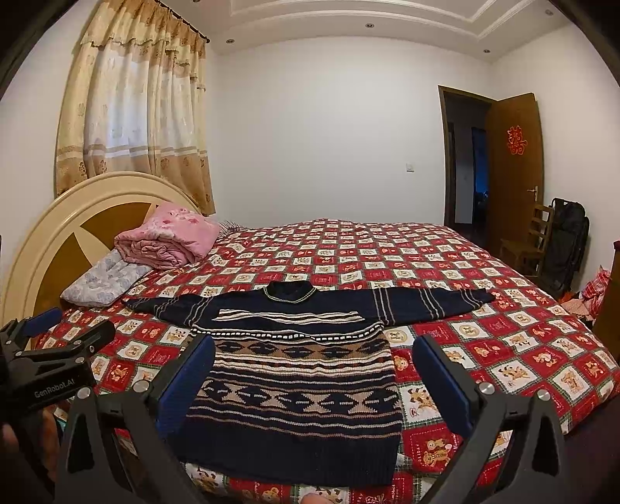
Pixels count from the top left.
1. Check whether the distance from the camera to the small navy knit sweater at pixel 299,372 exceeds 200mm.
yes
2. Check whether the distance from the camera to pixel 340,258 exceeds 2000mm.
no
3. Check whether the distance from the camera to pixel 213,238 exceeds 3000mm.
no
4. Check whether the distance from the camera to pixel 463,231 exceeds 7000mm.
no
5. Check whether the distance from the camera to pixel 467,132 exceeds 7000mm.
no
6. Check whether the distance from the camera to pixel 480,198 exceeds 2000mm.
yes
